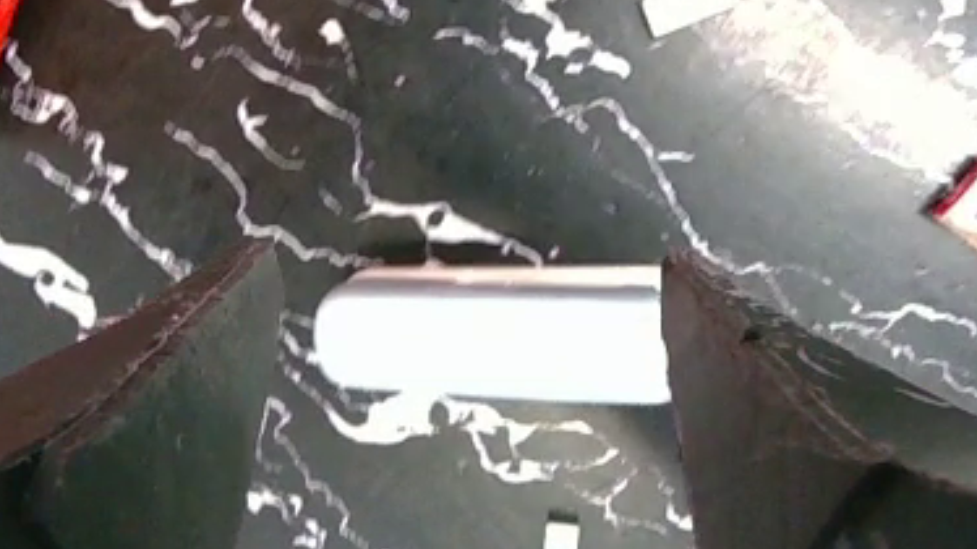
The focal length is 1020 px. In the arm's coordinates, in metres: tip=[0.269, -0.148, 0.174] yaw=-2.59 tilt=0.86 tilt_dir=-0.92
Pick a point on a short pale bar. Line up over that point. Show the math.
Short pale bar: at (487, 335)
Spot straight below the gripper: (531, 199)
Error right in the picture ≈ -0.009 m
Error up in the picture ≈ -0.033 m
Picture right, in the arm's axes = (cos(yaw), sin(yaw)) = (cos(-2.59), sin(-2.59)) = (-0.852, -0.524)
Picture up, in the arm's axes = (-sin(yaw), cos(yaw)) = (0.524, -0.852)
Move = error right · picture right + error up · picture up = -0.009 · (-0.852, -0.524) + (-0.033) · (0.524, -0.852) = (-0.010, 0.033) m
New position = tip + move = (0.269, -0.148) + (-0.010, 0.033) = (0.259, -0.115) m
Distance to move = √((-0.010)² + 0.033²) = 0.034 m
Lined up already (within 0.02 m)? 0.034 ≥ 0.02, so no
